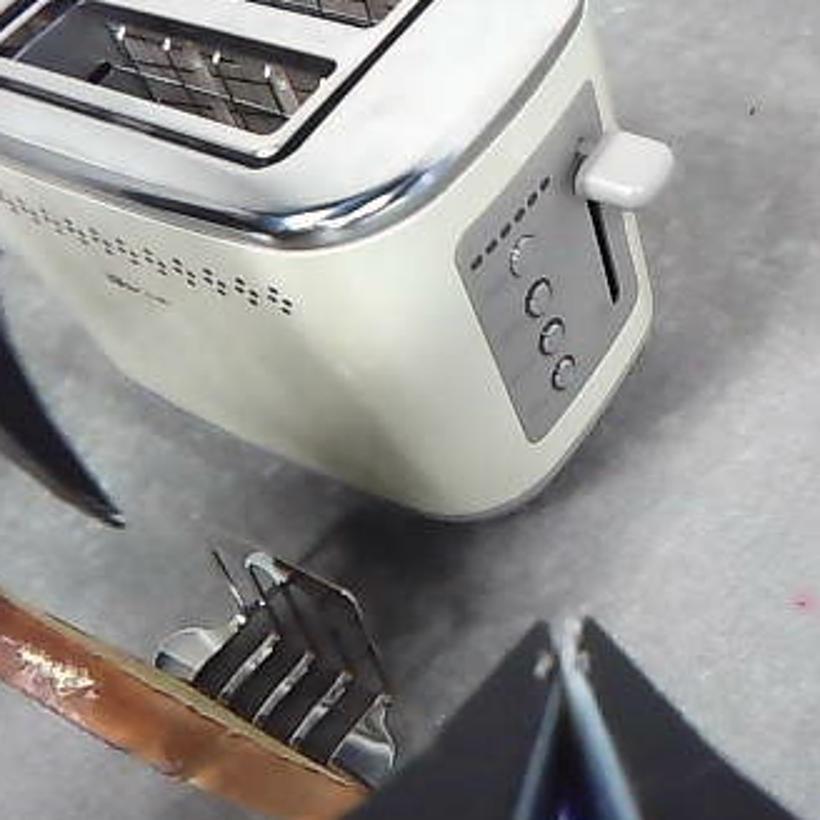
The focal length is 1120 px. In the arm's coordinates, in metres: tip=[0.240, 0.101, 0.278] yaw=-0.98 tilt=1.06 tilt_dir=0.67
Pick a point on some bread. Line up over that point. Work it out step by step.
Bread: pixel (118, 698)
Where the gripper would land: below the picture
Error right in the picture ≈ -0.130 m
Error up in the picture ≈ 0.069 m
Picture right, in the arm's axes = (cos(yaw), sin(yaw)) = (cos(-0.98), sin(-0.98)) = (0.557, -0.830)
Picture up, in the arm's axes = (-sin(yaw), cos(yaw)) = (0.830, 0.557)
Move = error right × picture right + error up × picture up = -0.130 × (0.557, -0.830) + 0.069 × (0.830, 0.557) = (-0.015, 0.146) m
Target = tip + move = (0.240, 0.101) + (-0.015, 0.146) = (0.225, 0.247) m
Length of the move = √((-0.015)² + 0.146²) = 0.147 m
Lined up before the move (within 0.02 m)? 0.147 ≥ 0.02, so no
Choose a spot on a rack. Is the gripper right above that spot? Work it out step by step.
Rack: pixel (283, 646)
Where the gripper would land: below the picture
Error right in the picture ≈ -0.147 m
Error up in the picture ≈ 0.155 m
Picture right, in the arm's axes = (cos(yaw), sin(yaw)) = (cos(-0.98), sin(-0.98)) = (0.557, -0.830)
Picture up, in the arm's axes = (-sin(yaw), cos(yaw)) = (0.830, 0.557)
Move = error right × picture right + error up × picture up = -0.147 × (0.557, -0.830) + 0.155 × (0.830, 0.557) = (0.047, 0.208) m
Target = tip + move = (0.240, 0.101) + (0.047, 0.208) = (0.287, 0.309) m
Length of the move = √(0.047² + 0.208²) = 0.213 m
Lined up (within 0.02 m)? 0.213 ≥ 0.02, so no
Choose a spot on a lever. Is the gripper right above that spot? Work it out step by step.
Lever: pixel (628, 168)
Where the gripper would land: below the picture
Error right in the picture ≈ 0.002 m
Error up in the picture ≈ 0.240 m
Picture right, in the arm's axes = (cos(yaw), sin(yaw)) = (cos(-0.98), sin(-0.98)) = (0.557, -0.830)
Picture up, in the arm's axes = (-sin(yaw), cos(yaw)) = (0.830, 0.557)
Move = error right × picture right + error up × picture up = 0.002 × (0.557, -0.830) + 0.240 × (0.830, 0.557) = (0.200, 0.132) m
Target = tip + move = (0.240, 0.101) + (0.200, 0.132) = (0.440, 0.233) m
Length of the move = √(0.200² + 0.132²) = 0.240 m
Lined up (within 0.02 m)? 0.240 ≥ 0.02, so no
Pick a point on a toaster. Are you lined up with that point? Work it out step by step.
Toaster: pixel (293, 163)
Where the gripper would land: below the picture
Error right in the picture ≈ -0.091 m
Error up in the picture ≈ 0.210 m
Picture right, in the arm's axes = (cos(yaw), sin(yaw)) = (cos(-0.98), sin(-0.98)) = (0.557, -0.830)
Picture up, in the arm's axes = (-sin(yaw), cos(yaw)) = (0.830, 0.557)
Move = error right × picture right + error up × picture up = -0.091 × (0.557, -0.830) + 0.210 × (0.830, 0.557) = (0.124, 0.193) m
Target = tip + move = (0.240, 0.101) + (0.124, 0.193) = (0.364, 0.294) m
Length of the move = √(0.124² + 0.193²) = 0.229 m
Lined up (within 0.02 m)? 0.229 ≥ 0.02, so no
